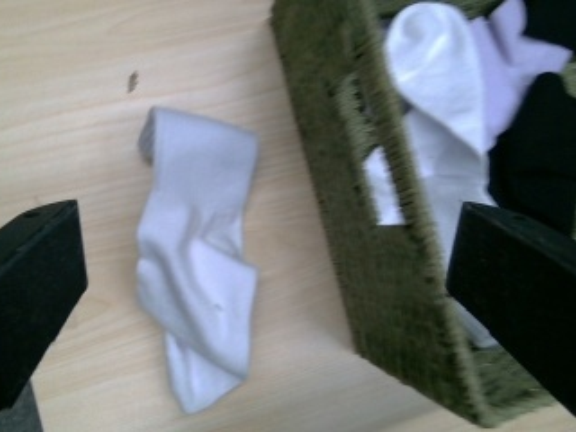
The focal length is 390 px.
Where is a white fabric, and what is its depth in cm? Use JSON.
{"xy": [198, 279], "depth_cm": 23.1}
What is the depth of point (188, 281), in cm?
22.9
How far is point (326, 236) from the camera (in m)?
0.28
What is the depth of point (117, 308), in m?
0.26
